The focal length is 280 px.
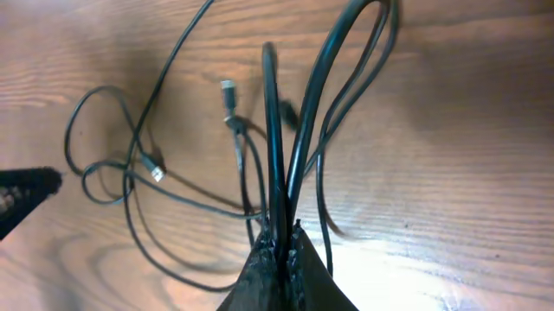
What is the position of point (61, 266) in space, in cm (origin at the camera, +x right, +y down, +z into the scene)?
(-29.7, 15.7, 38.7)

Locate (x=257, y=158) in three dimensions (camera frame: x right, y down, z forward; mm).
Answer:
(-16, 4, 266)

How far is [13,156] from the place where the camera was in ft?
1.510

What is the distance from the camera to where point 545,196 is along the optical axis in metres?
0.176

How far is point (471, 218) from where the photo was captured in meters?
0.192

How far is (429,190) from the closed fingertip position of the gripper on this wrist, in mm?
157

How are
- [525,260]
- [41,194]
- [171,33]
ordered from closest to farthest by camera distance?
1. [525,260]
2. [41,194]
3. [171,33]

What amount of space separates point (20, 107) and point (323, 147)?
52.1cm

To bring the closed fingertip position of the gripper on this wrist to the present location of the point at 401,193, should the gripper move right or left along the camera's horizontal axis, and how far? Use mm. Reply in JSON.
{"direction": "right", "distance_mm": 96}

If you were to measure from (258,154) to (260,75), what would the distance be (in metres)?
0.076

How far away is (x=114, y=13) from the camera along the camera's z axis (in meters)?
0.375

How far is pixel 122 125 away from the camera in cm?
35.1

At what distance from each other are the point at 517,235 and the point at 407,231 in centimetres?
6.5

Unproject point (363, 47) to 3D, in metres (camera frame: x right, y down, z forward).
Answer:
(0.073, -0.088, 0.230)

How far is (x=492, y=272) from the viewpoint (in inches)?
7.27

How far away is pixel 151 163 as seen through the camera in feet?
1.053

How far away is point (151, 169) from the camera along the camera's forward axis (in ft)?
1.056

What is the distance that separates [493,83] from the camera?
0.626 ft

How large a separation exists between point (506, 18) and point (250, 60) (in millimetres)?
202

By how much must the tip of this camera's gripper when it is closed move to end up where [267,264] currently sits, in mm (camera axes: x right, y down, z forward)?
(-2, -6, -21)

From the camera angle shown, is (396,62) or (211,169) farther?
(211,169)

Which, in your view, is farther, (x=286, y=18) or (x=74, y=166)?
(x=74, y=166)

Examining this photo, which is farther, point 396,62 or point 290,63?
point 290,63

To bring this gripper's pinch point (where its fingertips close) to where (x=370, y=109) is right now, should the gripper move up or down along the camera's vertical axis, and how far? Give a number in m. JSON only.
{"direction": "up", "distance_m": 0.071}

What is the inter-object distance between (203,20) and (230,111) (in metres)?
0.112

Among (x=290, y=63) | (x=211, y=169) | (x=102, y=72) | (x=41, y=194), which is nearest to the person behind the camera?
(x=41, y=194)

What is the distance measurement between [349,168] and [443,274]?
0.099 metres
